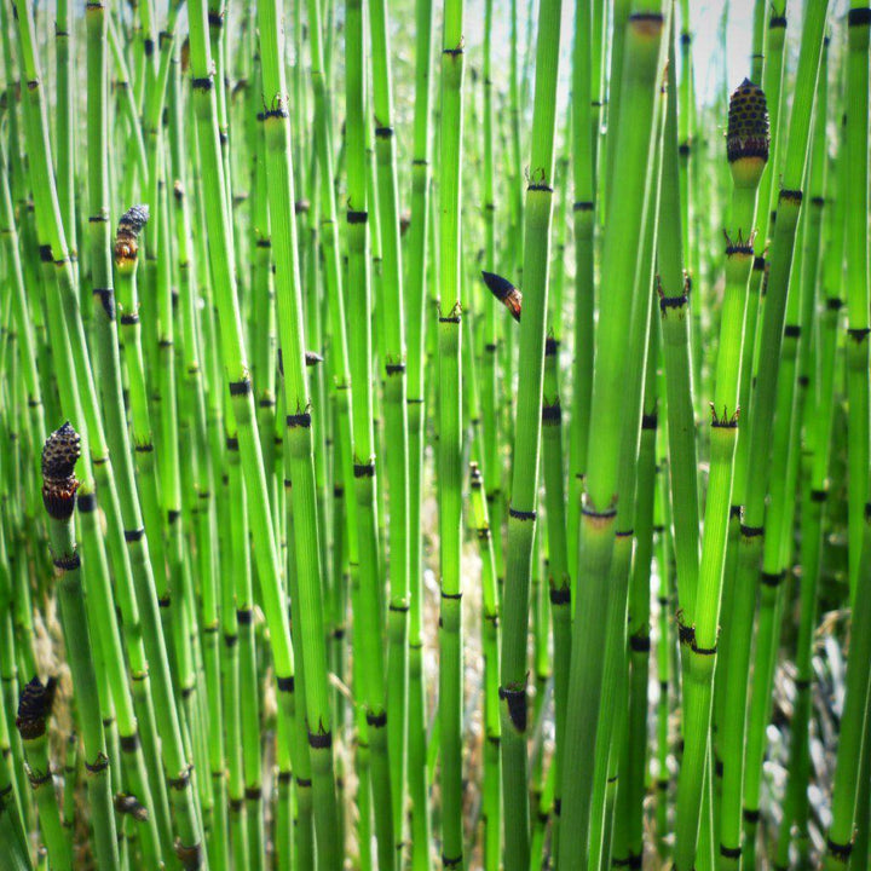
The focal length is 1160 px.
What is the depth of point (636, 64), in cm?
22.0
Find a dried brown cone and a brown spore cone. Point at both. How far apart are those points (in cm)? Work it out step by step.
Dried brown cone: at (61, 472), depth: about 26.7 cm
Brown spore cone: at (748, 123), depth: about 25.7 cm
Difference across the image: about 17.3 cm
Depth difference = 26.7 - 25.7 = 1.0 cm
Total distance = sqrt(difference across the image^2 + depth difference^2) = sqrt(17.3^2 + 1.0^2) = 17.3 cm
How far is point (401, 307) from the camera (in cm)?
32.3
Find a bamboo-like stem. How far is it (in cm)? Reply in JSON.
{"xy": [724, 455], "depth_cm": 28.0}
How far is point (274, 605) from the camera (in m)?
0.313
